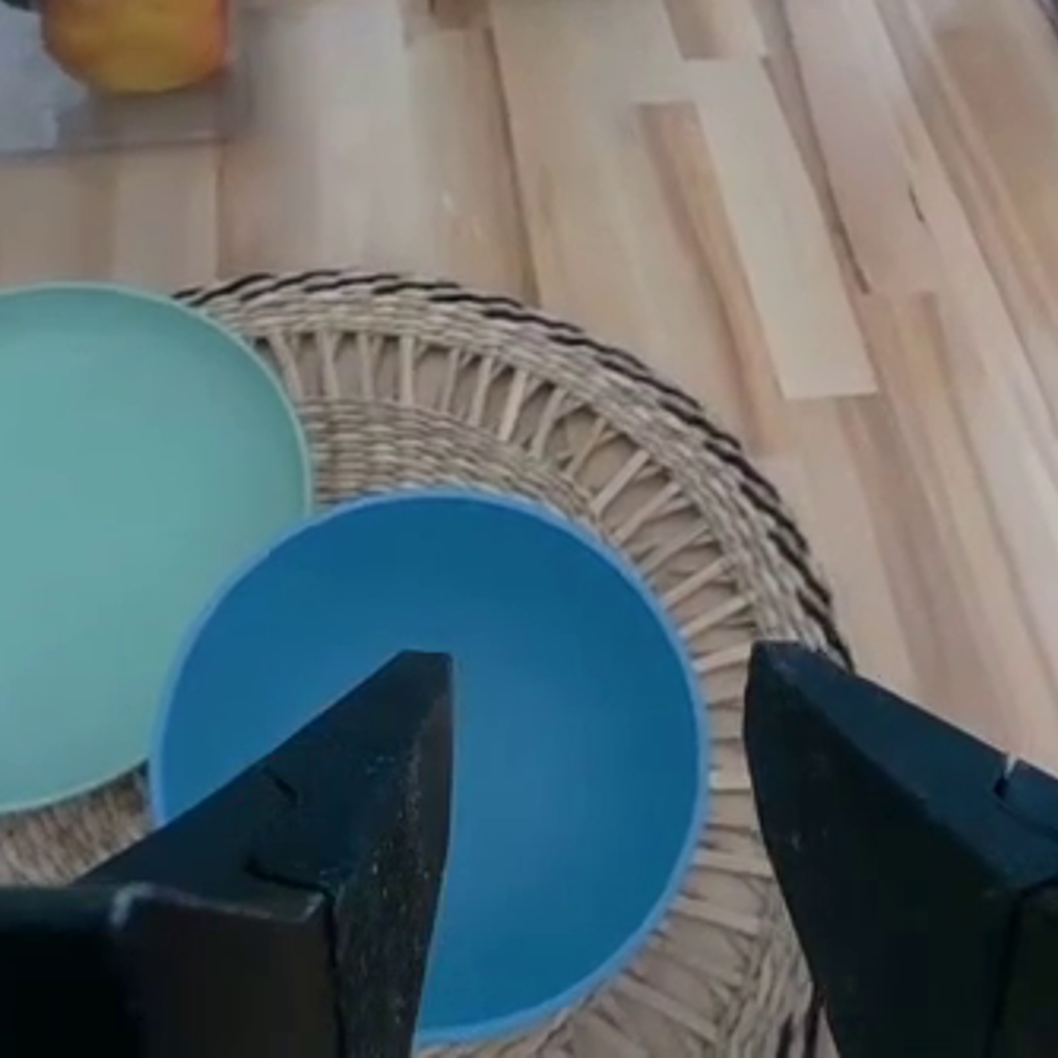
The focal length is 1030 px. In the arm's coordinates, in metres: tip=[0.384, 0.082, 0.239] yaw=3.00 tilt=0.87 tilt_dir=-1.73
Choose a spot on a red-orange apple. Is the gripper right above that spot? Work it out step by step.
Red-orange apple: at (131, 7)
Where the gripper would land: (530, 918)
Offset right in the picture ≈ -0.173 m
Offset up in the picture ≈ 0.360 m
Picture right, in the arm's axes = (cos(yaw), sin(yaw)) = (cos(3.00), sin(3.00)) = (-0.990, 0.141)
Picture up, in the arm's axes = (-sin(yaw), cos(yaw)) = (-0.141, -0.990)
Move = offset right × picture right + offset up × picture up = -0.173 × (-0.990, 0.141) + 0.360 × (-0.141, -0.990) = (0.121, -0.381) m
New position = tip + move = (0.384, 0.082) + (0.121, -0.381) = (0.505, -0.299) m
Distance to move = √(0.121² + (-0.381)²) = 0.400 m
Lined up (within 0.02 m)? 0.400 ≥ 0.02, so no
